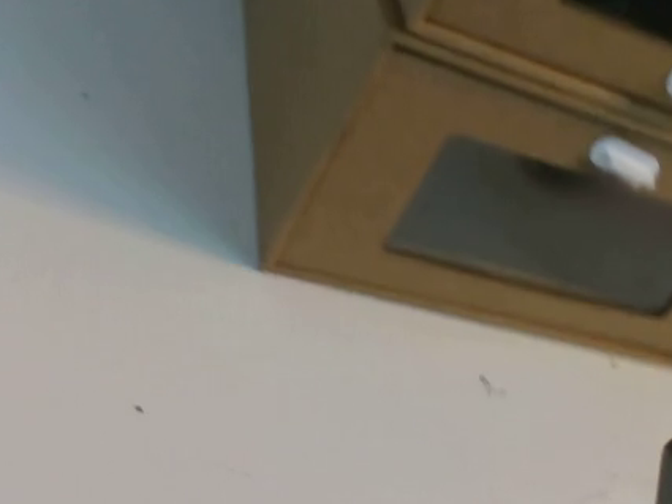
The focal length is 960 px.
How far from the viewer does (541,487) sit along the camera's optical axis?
0.395 metres

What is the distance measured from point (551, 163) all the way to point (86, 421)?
226 millimetres

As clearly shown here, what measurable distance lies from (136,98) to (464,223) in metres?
0.174

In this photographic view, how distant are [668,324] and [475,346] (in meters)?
0.125

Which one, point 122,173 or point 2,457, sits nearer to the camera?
point 2,457

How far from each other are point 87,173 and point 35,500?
0.172 meters

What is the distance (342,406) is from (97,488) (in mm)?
108

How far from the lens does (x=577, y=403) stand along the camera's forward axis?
1.472ft

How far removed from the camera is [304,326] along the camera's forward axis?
0.409 meters

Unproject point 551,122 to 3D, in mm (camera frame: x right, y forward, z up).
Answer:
(91, 409, 55)

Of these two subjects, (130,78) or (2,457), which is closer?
(2,457)

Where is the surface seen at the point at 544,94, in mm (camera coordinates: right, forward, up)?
(86, 396, 65)

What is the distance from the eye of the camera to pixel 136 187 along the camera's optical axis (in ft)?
1.426

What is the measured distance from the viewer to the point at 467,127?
406 mm

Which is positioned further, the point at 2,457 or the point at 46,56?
the point at 46,56

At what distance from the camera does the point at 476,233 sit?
1.480 feet

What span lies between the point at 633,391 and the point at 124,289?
0.840 ft

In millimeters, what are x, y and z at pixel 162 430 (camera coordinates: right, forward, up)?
(-61, 338, -63)

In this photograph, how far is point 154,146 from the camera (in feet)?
1.519

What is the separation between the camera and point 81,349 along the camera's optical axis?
35.1 centimetres

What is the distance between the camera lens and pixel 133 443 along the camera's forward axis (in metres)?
0.329
